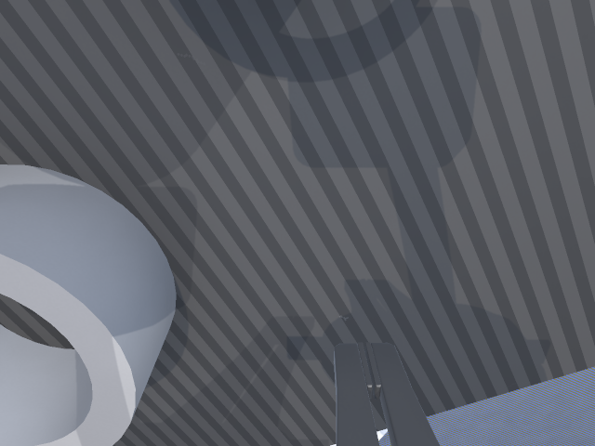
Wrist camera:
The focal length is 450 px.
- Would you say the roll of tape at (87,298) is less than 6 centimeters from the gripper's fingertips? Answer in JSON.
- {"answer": false}
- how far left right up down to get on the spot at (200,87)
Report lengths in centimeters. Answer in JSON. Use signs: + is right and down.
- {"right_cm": -4.8, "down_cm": -6.2}
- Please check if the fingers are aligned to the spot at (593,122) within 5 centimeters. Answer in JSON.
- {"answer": false}
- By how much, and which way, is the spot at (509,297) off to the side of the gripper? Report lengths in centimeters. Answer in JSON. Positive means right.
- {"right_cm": 6.8}
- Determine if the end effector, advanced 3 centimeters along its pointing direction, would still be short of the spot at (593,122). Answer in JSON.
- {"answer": true}
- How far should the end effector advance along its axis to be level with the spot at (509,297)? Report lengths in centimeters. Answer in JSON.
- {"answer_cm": 4.9}
